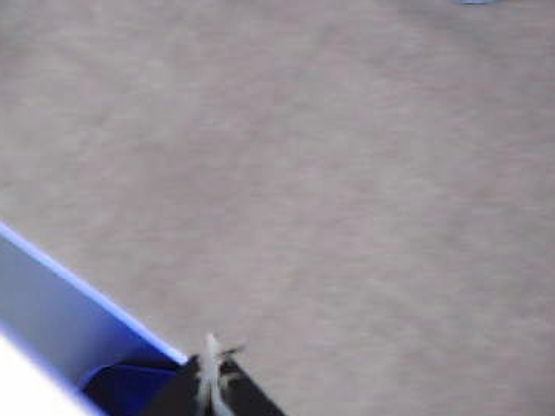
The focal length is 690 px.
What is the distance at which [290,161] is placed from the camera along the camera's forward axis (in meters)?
0.365

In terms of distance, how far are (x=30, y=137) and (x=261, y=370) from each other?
197 millimetres

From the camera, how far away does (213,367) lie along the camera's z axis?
12.7 centimetres

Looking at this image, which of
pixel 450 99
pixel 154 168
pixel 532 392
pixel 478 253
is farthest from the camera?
pixel 154 168

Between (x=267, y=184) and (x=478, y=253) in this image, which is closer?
(x=478, y=253)

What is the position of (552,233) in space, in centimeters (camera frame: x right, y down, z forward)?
(12.3, 1.2, 32.7)

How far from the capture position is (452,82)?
1.183 feet

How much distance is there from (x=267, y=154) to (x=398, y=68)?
0.080 meters

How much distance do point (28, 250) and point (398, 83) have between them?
0.220 meters

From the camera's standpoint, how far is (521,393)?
308 millimetres

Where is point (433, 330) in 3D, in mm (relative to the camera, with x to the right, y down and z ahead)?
(71, 56, 324)

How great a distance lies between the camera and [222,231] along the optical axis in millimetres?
361

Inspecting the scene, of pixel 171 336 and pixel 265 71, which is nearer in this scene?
pixel 171 336

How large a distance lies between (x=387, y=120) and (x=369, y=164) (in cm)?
2.5

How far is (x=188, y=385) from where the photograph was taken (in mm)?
111

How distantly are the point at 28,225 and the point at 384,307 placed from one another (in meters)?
0.203

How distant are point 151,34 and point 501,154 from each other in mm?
206

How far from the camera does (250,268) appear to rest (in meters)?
0.351

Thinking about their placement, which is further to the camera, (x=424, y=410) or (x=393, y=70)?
(x=393, y=70)

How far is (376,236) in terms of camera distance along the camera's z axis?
0.343m

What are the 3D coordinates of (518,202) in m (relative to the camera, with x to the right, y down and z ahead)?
(0.111, -0.002, 0.334)

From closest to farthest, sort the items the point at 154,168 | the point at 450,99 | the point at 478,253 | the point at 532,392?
the point at 532,392 → the point at 478,253 → the point at 450,99 → the point at 154,168

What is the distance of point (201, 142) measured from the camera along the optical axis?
38.0cm
